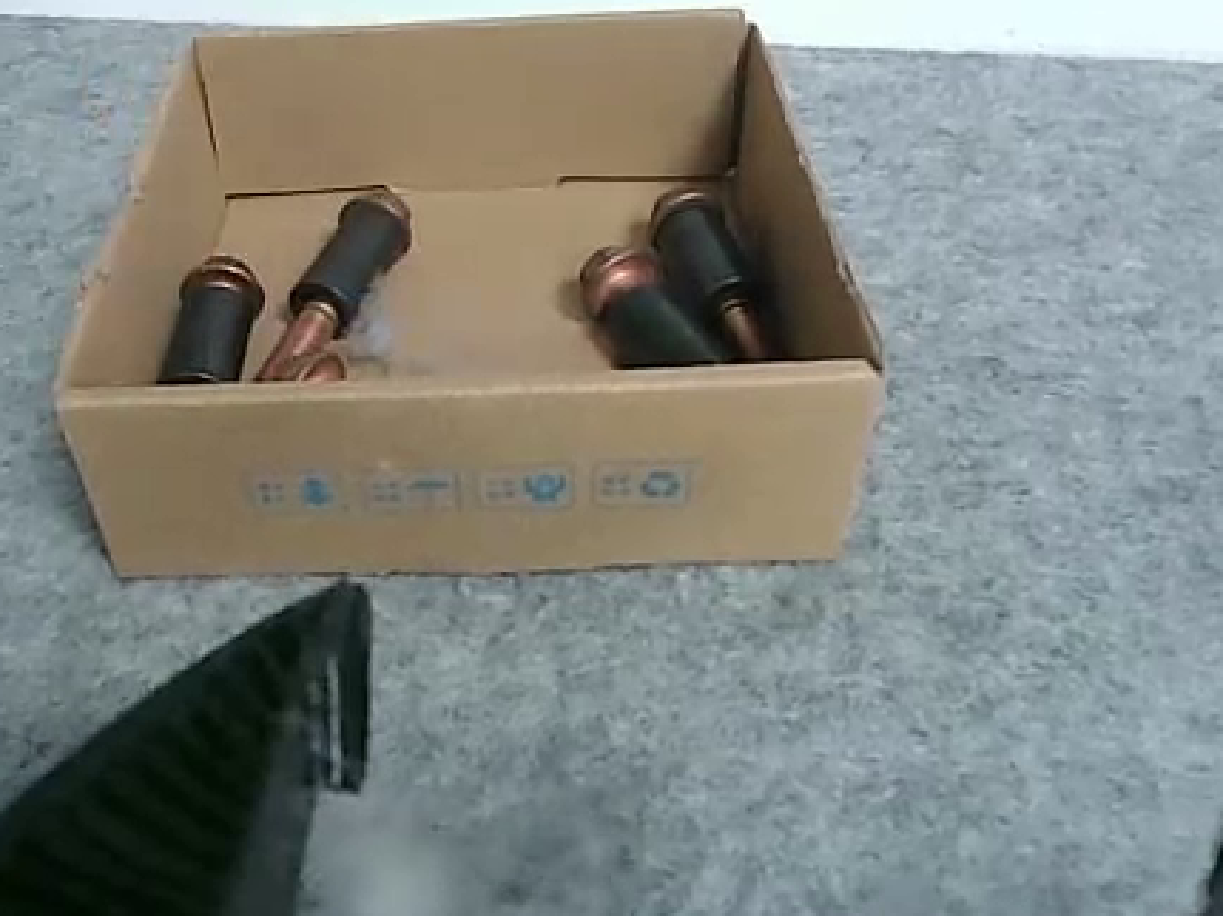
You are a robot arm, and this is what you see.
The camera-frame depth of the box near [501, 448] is 24.3cm.
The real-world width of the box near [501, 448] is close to 15.6cm.
